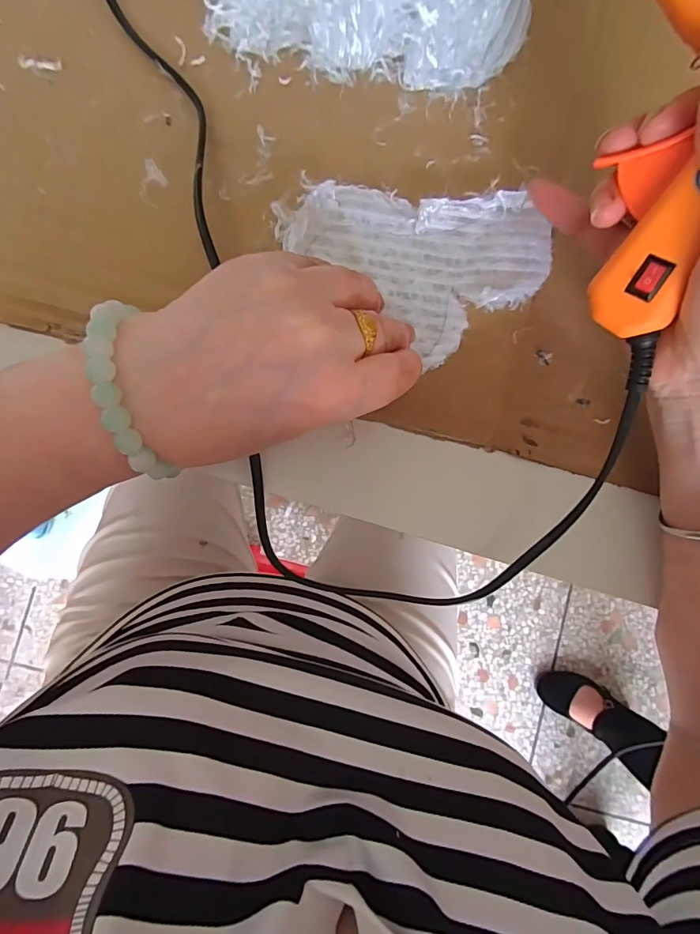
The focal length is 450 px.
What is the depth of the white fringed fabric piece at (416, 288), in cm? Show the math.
Endpoints: (275, 238), (551, 238)
Real span ≈ 14.3 cm
Span in the image = 551 - 275 = 276 px
Depth = focal length × real span / span in the image = 450 × 14.3 / 276 = 23.3 cm
